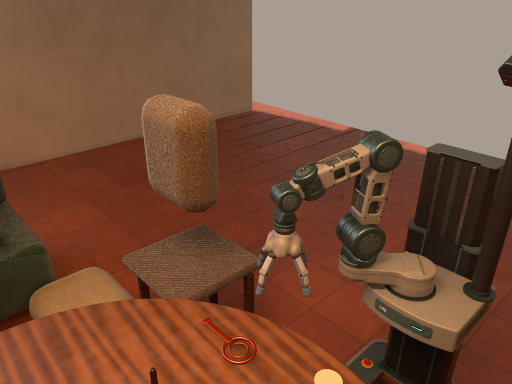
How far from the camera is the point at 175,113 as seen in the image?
155.1 centimetres

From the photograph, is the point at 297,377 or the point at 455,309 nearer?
the point at 297,377

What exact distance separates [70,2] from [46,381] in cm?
406.5

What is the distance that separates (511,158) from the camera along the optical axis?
1085mm

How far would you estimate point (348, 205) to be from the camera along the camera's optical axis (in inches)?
140.83

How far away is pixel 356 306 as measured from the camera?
244.8 cm

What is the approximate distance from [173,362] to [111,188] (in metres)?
2.97

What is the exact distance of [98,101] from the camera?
4.67 metres

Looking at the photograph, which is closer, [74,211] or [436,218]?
[436,218]

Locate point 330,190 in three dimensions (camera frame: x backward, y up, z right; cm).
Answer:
(-383.9, 1.4, 67.3)

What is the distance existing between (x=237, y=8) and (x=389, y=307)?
5.12m

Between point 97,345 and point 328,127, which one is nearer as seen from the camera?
point 97,345

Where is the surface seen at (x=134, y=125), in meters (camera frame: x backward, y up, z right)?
(-5.062, 0.793, -1.448)

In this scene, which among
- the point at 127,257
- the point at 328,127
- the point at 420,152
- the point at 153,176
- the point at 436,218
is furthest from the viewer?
the point at 328,127

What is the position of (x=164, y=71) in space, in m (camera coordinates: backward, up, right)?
(-5.103, 1.448, -1.099)

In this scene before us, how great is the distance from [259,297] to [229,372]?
1.40m

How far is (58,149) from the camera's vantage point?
4.54 metres

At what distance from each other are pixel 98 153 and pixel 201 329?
3.84m

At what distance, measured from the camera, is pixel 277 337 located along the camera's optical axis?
1237 mm

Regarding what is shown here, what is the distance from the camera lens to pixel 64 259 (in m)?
2.86

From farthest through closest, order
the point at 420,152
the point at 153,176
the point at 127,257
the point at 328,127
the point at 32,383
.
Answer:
the point at 328,127
the point at 420,152
the point at 127,257
the point at 153,176
the point at 32,383

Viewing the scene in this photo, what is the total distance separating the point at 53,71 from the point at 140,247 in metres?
2.37

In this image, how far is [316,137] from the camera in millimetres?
5185
